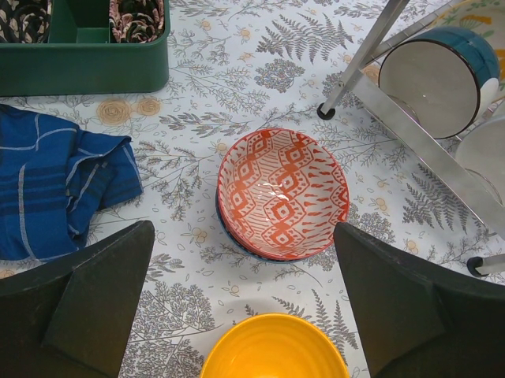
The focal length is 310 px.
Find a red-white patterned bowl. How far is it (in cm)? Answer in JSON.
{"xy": [282, 192], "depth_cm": 31.2}
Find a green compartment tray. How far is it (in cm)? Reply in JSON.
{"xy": [80, 62], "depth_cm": 31.6}
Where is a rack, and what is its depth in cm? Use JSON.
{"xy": [481, 202], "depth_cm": 31.7}
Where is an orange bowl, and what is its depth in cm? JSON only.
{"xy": [279, 346], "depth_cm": 27.9}
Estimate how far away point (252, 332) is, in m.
0.27
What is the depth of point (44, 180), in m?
0.26
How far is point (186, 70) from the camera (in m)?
0.41
